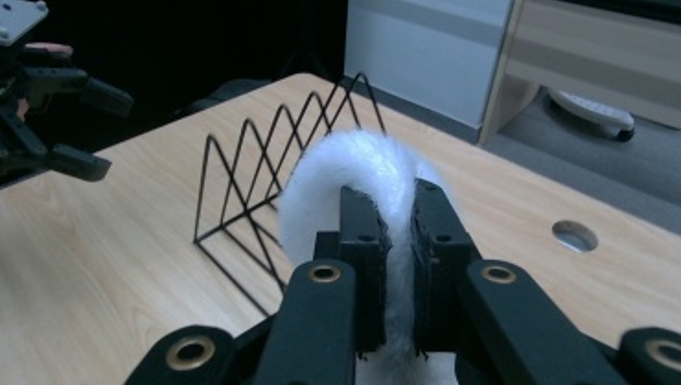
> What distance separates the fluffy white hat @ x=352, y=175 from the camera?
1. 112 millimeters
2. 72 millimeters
1
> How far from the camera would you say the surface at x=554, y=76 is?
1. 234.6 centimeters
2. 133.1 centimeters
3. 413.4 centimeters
2
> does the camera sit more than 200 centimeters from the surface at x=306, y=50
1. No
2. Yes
1
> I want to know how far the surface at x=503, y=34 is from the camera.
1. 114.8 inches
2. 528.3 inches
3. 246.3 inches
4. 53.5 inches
4
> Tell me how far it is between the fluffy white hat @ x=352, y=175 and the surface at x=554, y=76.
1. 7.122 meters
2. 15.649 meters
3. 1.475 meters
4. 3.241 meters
3
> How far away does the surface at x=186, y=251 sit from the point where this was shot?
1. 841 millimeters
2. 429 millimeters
2
